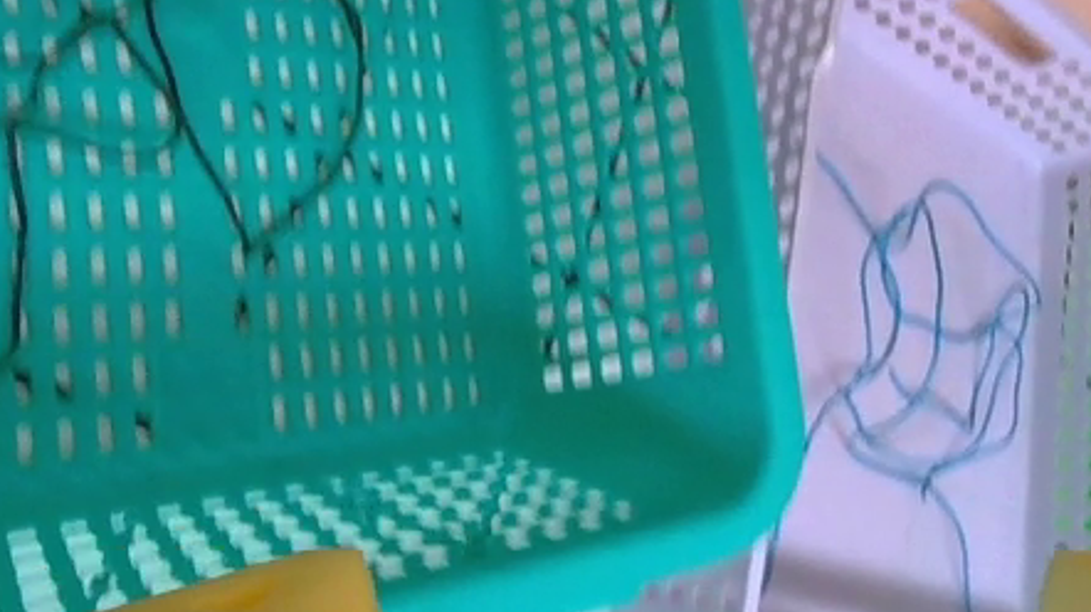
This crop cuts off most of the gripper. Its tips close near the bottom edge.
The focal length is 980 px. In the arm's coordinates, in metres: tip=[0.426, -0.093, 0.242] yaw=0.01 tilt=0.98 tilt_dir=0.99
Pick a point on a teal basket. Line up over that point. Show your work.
Teal basket: pixel (344, 220)
Where the gripper would land: (165, 559)
Gap right in the image ≈ 0.037 m
Gap up in the image ≈ 0.103 m
Image right, in the arm's axes = (cos(yaw), sin(yaw)) = (cos(0.01), sin(0.01)) = (1.000, 0.010)
Image up, in the arm's axes = (-sin(yaw), cos(yaw)) = (-0.010, 1.000)
Move = gap right × image right + gap up × image up = 0.037 × (1.000, 0.010) + 0.103 × (-0.010, 1.000) = (0.036, 0.103) m
Goal = tip + move = (0.426, -0.093) + (0.036, 0.103) = (0.462, 0.010) m
Length of the move = √(0.036² + 0.103²) = 0.109 m
Lined up before the move (within 0.02 m)? 0.109 ≥ 0.02, so no
